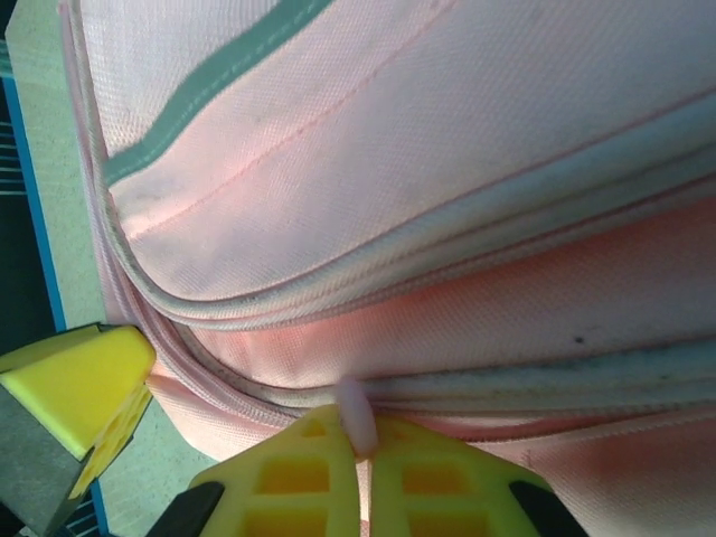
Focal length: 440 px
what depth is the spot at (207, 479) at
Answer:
That's 6.4 centimeters.
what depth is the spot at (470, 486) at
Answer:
That's 6.4 centimeters.
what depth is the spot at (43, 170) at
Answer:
That's 57.9 centimeters.
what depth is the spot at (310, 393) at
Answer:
That's 10.9 centimeters.
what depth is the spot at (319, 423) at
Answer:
That's 8.4 centimeters.
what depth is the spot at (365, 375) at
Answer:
That's 9.6 centimeters.
